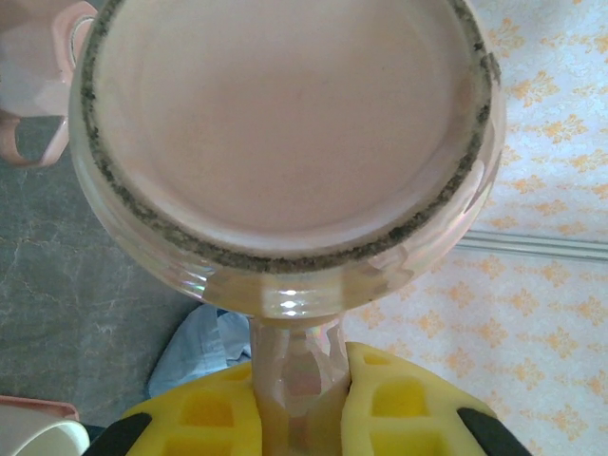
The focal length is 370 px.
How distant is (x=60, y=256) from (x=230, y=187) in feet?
1.214

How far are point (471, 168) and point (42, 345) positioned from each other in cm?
41.3

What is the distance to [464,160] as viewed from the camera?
6.1 cm

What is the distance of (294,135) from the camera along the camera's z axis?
0.066 metres

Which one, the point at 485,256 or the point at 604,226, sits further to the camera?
the point at 485,256

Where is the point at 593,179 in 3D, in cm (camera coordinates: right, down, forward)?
(47.8, -8.1, 60.2)

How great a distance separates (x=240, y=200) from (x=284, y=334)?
0.025m

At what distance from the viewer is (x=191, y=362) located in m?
0.524

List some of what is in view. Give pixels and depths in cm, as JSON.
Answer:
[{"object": "small pink mug", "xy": [28, 85], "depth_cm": 22.3}]

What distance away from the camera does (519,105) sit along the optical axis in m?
0.504

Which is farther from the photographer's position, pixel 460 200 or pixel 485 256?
pixel 485 256

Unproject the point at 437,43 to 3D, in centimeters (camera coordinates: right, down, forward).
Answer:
(2.5, -3.4, 6.8)

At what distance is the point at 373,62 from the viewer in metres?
0.069

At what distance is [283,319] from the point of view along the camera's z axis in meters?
0.064

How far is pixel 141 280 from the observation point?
482mm

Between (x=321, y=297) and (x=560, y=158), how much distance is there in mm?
666

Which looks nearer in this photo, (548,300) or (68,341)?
(68,341)

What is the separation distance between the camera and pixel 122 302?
45.0cm
